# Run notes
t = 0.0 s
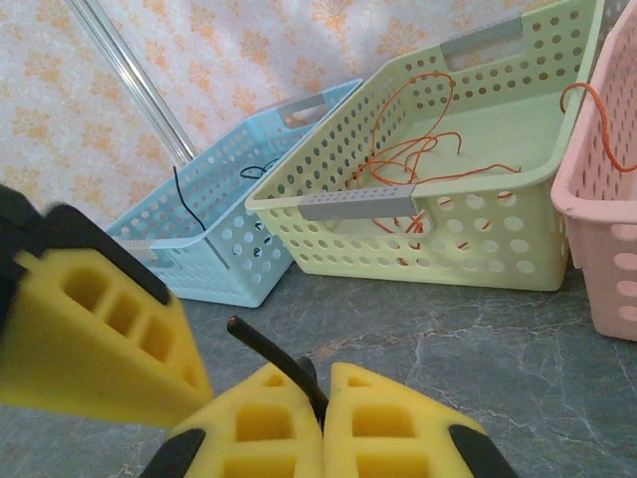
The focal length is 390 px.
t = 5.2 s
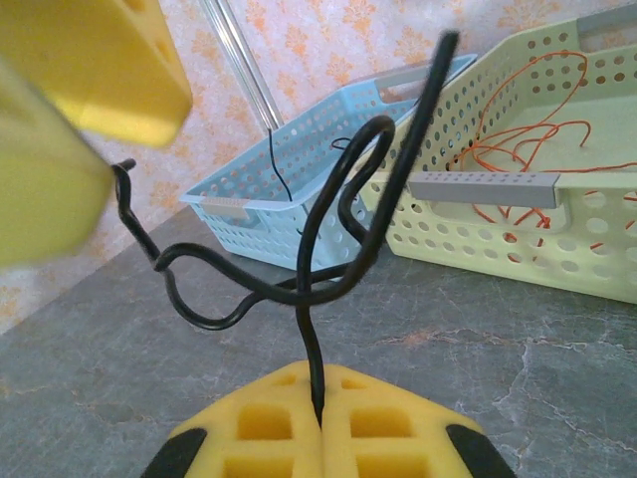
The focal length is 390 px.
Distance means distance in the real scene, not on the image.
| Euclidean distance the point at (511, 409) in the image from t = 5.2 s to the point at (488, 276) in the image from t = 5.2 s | 0.095 metres. |
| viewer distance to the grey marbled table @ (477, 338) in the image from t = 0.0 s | 0.210 metres. |
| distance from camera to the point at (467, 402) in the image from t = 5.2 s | 0.193 metres. |
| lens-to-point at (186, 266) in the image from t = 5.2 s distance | 0.468 metres. |
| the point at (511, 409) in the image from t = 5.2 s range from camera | 0.181 metres. |
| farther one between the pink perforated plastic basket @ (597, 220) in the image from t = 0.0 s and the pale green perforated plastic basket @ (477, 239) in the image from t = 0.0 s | The pale green perforated plastic basket. |
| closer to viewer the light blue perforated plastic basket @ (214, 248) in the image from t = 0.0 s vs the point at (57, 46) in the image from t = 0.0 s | The light blue perforated plastic basket @ (214, 248) in the image from t = 0.0 s. |
